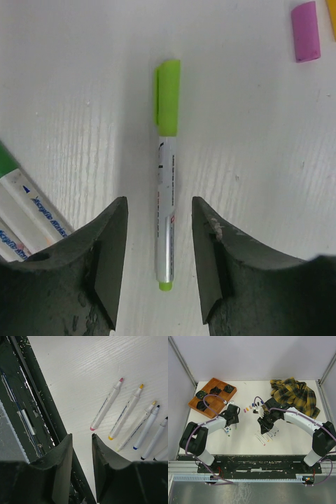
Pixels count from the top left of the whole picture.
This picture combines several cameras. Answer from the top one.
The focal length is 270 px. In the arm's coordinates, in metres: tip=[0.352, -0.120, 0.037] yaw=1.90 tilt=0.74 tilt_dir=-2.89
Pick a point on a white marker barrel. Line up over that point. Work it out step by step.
White marker barrel: pixel (166, 203)
Spot straight below the gripper: (157, 196)
Gap right in the picture ≈ 0.006 m
Gap up in the picture ≈ -0.004 m
Picture right, in the arm's axes = (cos(yaw), sin(yaw)) = (cos(1.90), sin(1.90)) = (-0.323, 0.946)
Picture up, in the arm's axes = (-sin(yaw), cos(yaw)) = (-0.946, -0.323)
Move = gap right × picture right + gap up × picture up = 0.006 × (-0.323, 0.946) + (-0.004) × (-0.946, -0.323) = (0.002, 0.007) m
New position = tip + move = (0.352, -0.120) + (0.002, 0.007) = (0.354, -0.113) m
Distance to move = √(0.002² + 0.007²) = 0.007 m
Lined up before moving (within 0.02 m)? 0.007 < 0.02, so yes
